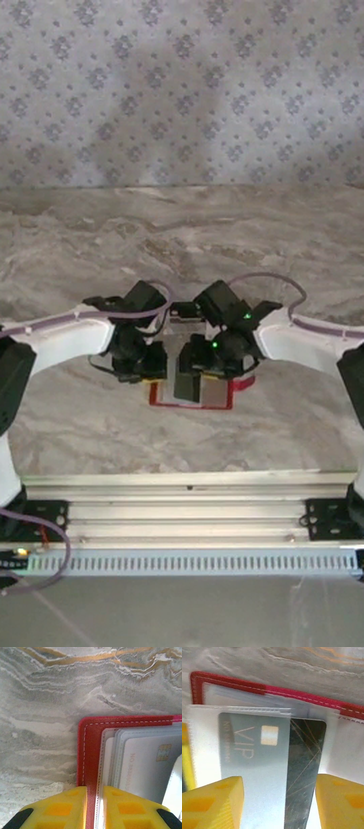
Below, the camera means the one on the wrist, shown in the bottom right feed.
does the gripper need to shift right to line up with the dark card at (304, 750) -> yes
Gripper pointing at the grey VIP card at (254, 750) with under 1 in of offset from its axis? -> yes
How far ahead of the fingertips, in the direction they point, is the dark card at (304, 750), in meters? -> about 0.014 m
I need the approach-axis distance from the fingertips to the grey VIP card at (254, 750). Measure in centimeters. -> about 1.8 cm
